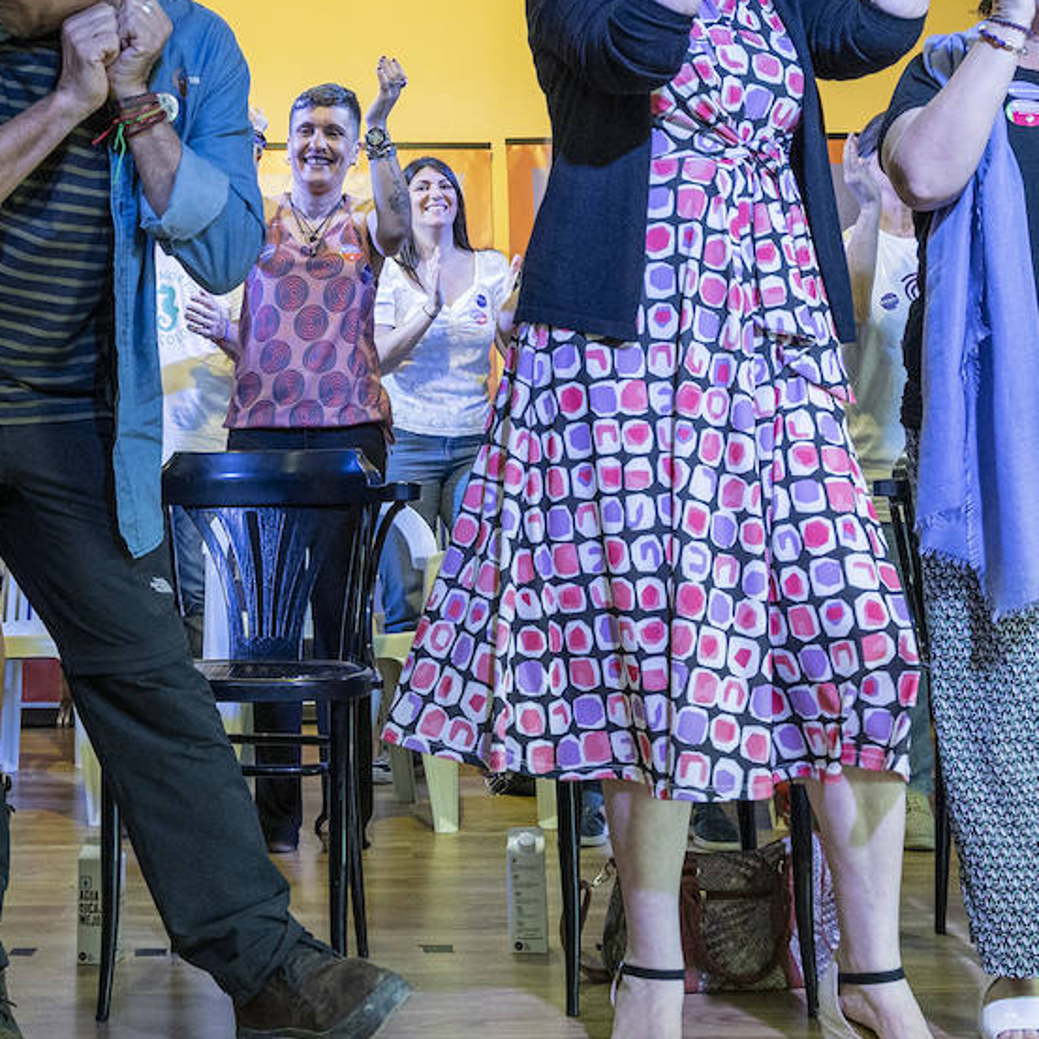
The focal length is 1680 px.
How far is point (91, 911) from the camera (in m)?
2.648
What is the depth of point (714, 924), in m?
2.541
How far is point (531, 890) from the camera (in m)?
2.801
